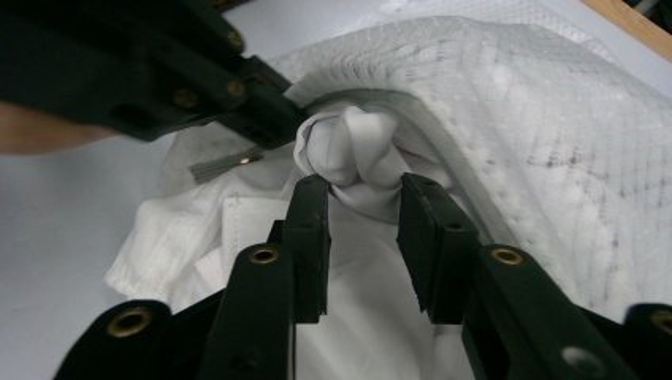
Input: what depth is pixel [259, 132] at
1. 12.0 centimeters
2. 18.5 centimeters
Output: 1. 12.0 centimeters
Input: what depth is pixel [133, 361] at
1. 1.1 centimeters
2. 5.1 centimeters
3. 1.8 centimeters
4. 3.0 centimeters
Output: 2. 5.1 centimeters
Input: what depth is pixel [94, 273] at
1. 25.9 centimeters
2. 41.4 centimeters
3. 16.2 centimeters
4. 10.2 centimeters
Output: 3. 16.2 centimeters
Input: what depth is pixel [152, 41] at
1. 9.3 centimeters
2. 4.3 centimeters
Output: 1. 9.3 centimeters
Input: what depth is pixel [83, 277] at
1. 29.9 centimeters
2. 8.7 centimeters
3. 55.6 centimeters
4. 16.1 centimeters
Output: 4. 16.1 centimeters
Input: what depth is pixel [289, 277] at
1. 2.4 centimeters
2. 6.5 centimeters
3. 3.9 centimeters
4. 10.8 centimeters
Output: 2. 6.5 centimeters
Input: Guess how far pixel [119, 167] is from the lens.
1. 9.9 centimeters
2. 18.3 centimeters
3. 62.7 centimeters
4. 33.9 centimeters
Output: 2. 18.3 centimeters
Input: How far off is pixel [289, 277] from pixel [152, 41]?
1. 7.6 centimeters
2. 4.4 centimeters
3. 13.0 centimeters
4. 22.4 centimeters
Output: 1. 7.6 centimeters
